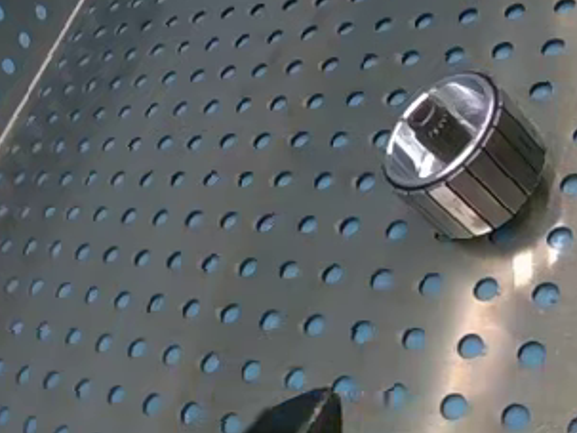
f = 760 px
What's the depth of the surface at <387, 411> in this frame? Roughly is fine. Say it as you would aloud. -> eighteen centimetres
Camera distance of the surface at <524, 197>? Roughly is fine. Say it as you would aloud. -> eighteen centimetres
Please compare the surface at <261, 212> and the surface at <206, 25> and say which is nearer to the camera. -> the surface at <261, 212>
